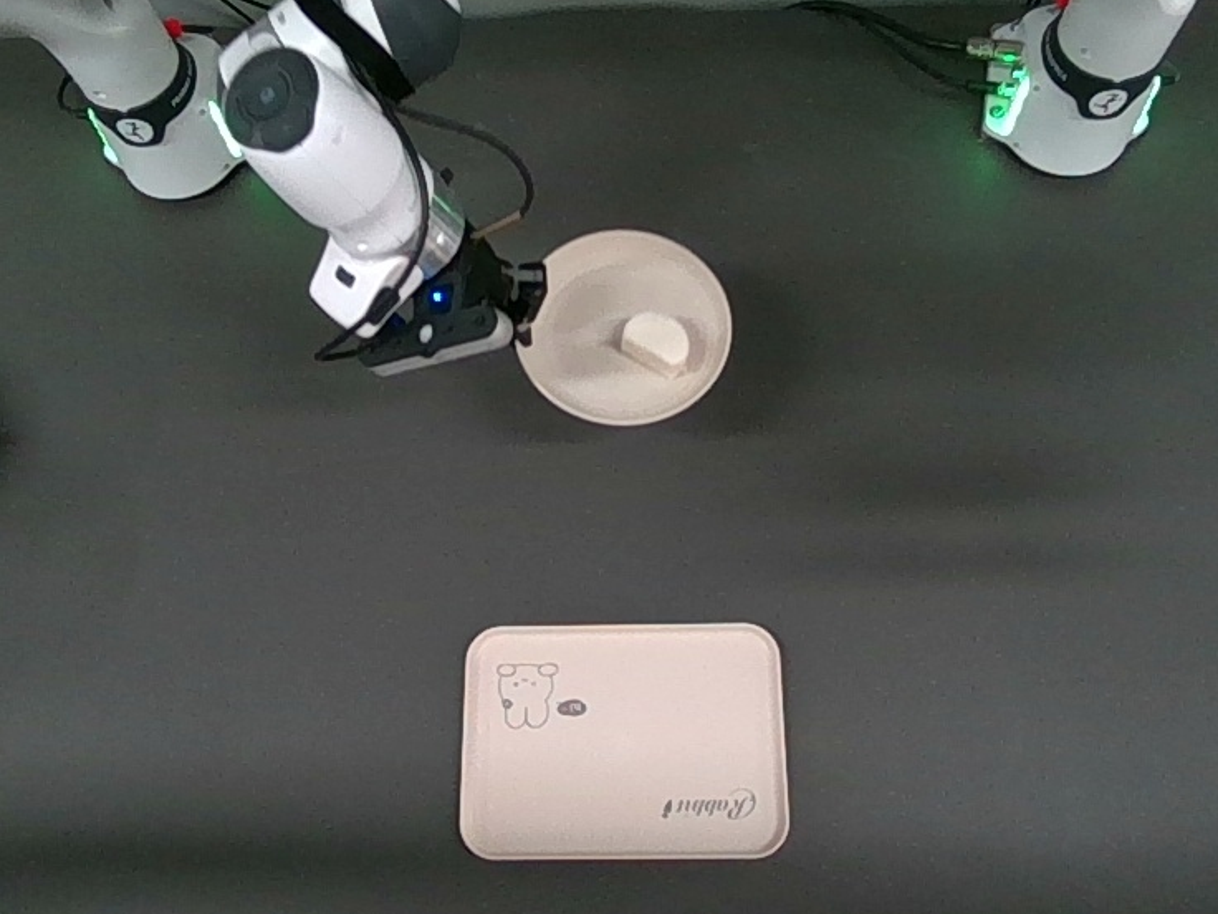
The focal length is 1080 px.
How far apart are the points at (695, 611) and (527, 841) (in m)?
0.27
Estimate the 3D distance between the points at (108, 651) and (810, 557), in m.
0.71
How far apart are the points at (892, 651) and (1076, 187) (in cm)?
58.6
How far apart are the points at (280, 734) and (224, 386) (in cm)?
38.9
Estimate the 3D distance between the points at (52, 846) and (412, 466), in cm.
49.8
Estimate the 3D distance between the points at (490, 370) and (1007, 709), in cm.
62.2
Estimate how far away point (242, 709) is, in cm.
105.6
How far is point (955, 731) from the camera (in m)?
1.02
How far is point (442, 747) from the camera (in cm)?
103.2
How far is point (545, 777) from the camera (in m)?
1.02
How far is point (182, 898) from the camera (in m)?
0.99
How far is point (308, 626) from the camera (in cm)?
108.3
